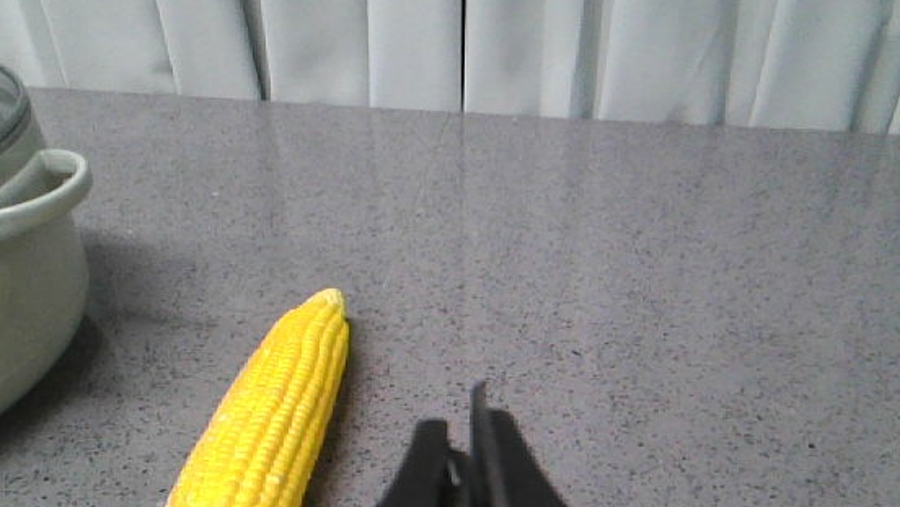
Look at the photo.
Query: Tell me the horizontal and vertical moves to align the end effector with the corn located at x=233, y=504. Use inches.
Result: 3.5 inches left, then 5.0 inches down.
Query: Does the pot located at x=8, y=253 lie on the left-hand or right-hand side of the gripper?
Result: Left.
Query: What's the along-axis gap between the gripper tips and the corn located at x=233, y=504, in inches?
Result: 6.2 inches.
Query: How far forward until the jaws are level with the pot located at x=8, y=253, in inches?
Result: 9.6 inches.
